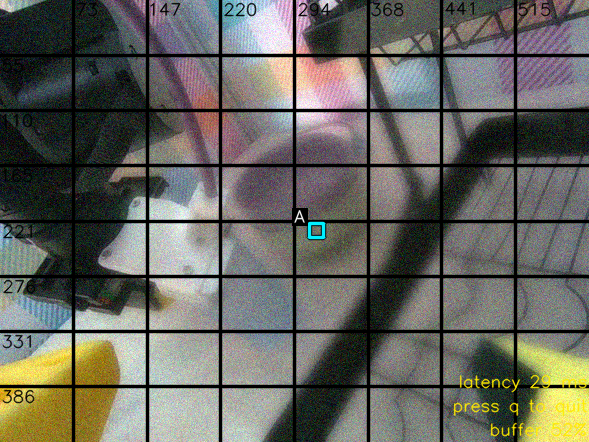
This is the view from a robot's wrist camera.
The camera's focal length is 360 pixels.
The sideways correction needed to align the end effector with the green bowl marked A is 26 millimetres right.
